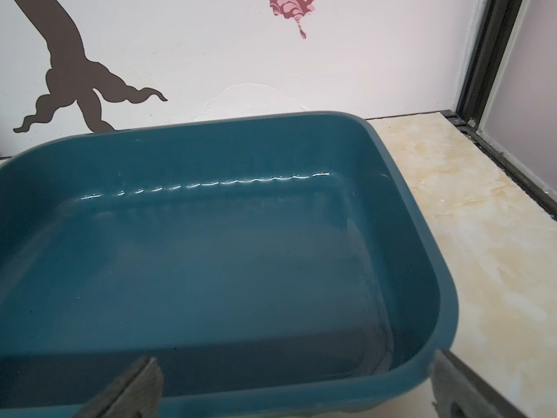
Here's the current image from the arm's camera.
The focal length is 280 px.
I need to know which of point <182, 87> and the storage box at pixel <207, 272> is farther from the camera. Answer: point <182, 87>
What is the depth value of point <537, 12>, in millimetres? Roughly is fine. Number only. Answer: 328
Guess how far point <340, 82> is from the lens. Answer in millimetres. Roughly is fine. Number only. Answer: 444
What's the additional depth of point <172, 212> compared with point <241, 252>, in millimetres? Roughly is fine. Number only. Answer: 62
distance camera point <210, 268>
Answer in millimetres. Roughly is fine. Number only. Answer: 248
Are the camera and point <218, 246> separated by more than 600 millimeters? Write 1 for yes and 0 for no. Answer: 0
